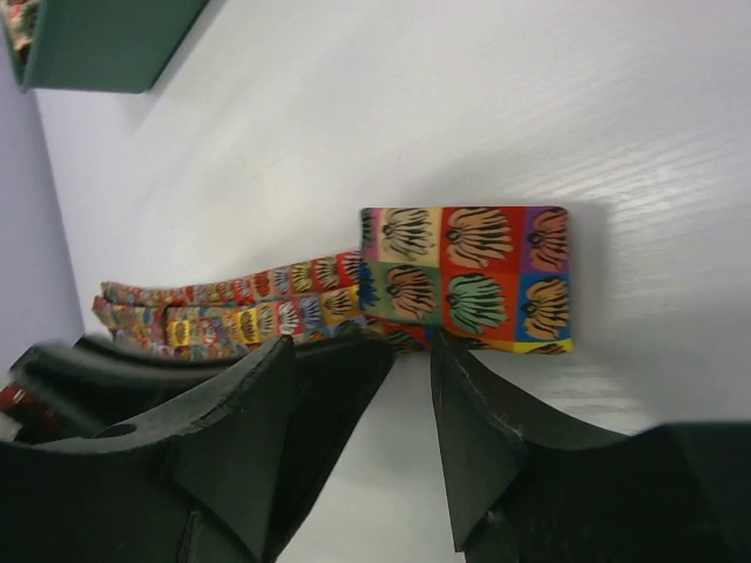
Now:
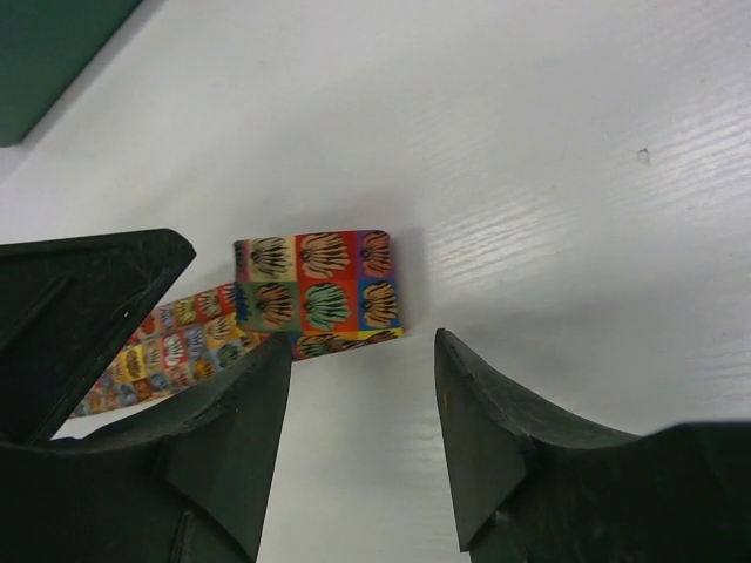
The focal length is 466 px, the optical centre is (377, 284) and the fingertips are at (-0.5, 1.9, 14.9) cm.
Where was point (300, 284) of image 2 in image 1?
[443, 272]
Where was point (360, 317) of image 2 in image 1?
[520, 324]
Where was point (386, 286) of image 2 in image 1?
[558, 284]
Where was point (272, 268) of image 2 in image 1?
[409, 247]
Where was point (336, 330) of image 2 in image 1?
[485, 336]
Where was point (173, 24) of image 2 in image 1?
out of view
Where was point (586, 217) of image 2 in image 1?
out of view
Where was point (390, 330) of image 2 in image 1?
[557, 343]
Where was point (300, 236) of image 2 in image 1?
[449, 209]
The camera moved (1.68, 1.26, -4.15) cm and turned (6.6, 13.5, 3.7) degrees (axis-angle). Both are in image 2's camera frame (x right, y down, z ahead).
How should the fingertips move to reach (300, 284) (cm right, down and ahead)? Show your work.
In image 1: (443, 272)
Lens distortion: small
Without the rotation = (443, 272) rotated by (-6.6, -13.5, -3.7) degrees = (333, 325)
Parallax in y = 325 - 284 = 41 px
Pixels from centre = 325 - 284 = 41 px
Depth = (focal length * move down - pixels from centre * move ahead) / parallax = (466 * 1.26 - 41 * (-4.15)) / 41 = (587.16 - (-170.15)) / 41 = 757.31 / 41 = 18.5 cm
Right of the camera = (x - centre x) * depth / focal length = (300 - 377) * 18.5 / 466 = -3.1 cm
Down from the camera = (y - centre y) * depth / focal length = (284 - 284) * 18.5 / 466 = 0.0 cm
From the fingertips = (right, down, depth) - fingertips = (-3.1, 0.0, 18.5) - (-0.5, 1.9, 14.9) = (-2.6, -1.9, 3.6) cm
Between the fingers? no
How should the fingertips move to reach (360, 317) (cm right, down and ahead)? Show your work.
In image 1: (520, 324)
Lens distortion: small
Without the rotation = (520, 324) rotated by (-6.6, -13.5, -3.7) degrees = (411, 370)
Parallax in y = 370 - 317 = 53 px
Pixels from centre = 370 - 284 = 86 px
Depth = (focal length * move down - pixels from centre * move ahead) / parallax = (466 * 1.26 - 86 * (-4.15)) / 53 = (587.16 - (-356.9)) / 53 = 944.06 / 53 = 17.8 cm
Right of the camera = (x - centre x) * depth / focal length = (360 - 377) * 17.8 / 466 = -0.6 cm
Down from the camera = (y - centre y) * depth / focal length = (317 - 284) * 17.8 / 466 = 1.3 cm
From the fingertips = (right, down, depth) - fingertips = (-0.6, 1.3, 17.8) - (-0.5, 1.9, 14.9) = (-0.1, -0.6, 2.9) cm
Between the fingers? no
